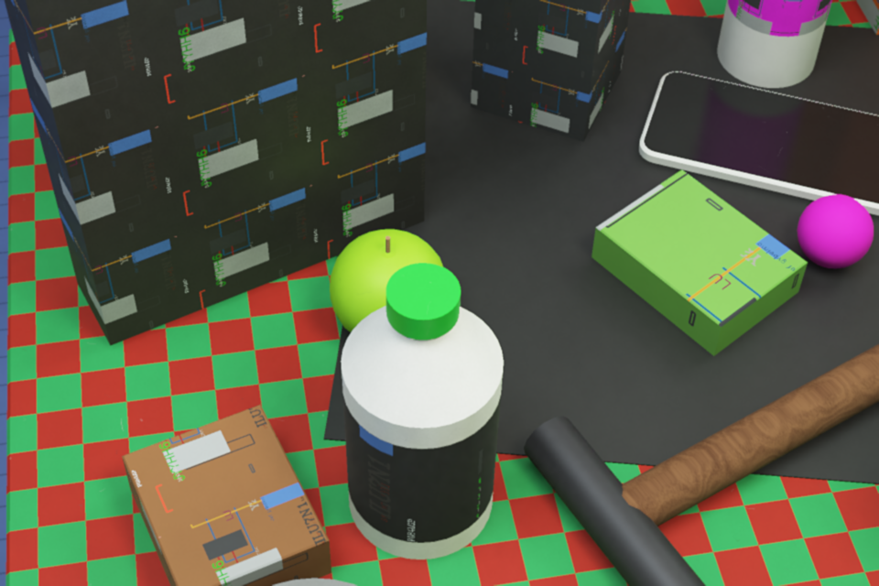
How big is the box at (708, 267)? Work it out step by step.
Real span ~ 9.4 cm
Edge pixels: (630, 204), (767, 314)
Apparent span = sqrt((767 - 630)**2 + (314 - 204)**2) = 176 px
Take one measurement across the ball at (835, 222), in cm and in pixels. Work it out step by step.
Real span ~ 3.9 cm
Edge pixels: (835, 194), (835, 267)
Apparent span = 267 - 194 = 73 px
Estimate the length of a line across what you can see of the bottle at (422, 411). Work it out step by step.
Real span ~ 6.6 cm
Edge pixels: (343, 411), (499, 411)
Apparent span = 499 - 343 = 156 px
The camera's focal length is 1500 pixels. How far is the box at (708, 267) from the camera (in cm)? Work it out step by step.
Distance = focal length * real span / apparent span = 1500 * 9.4 / 176 = 80.1 cm
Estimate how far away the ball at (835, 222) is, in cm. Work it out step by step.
Distance = focal length * real span / apparent span = 1500 * 3.9 / 73 = 80.1 cm
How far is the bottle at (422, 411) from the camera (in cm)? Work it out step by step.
Distance = focal length * real span / apparent span = 1500 * 6.6 / 156 = 63.5 cm
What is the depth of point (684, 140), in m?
0.868
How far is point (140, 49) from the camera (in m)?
0.649
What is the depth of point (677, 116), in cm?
88.1
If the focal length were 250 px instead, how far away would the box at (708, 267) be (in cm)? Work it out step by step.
Distance = focal length * real span / apparent span = 250 * 9.4 / 176 = 13.4 cm
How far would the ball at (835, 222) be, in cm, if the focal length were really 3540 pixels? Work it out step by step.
Distance = focal length * real span / apparent span = 3540 * 3.9 / 73 = 189.1 cm
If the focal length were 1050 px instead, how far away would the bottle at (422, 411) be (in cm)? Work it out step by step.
Distance = focal length * real span / apparent span = 1050 * 6.6 / 156 = 44.4 cm
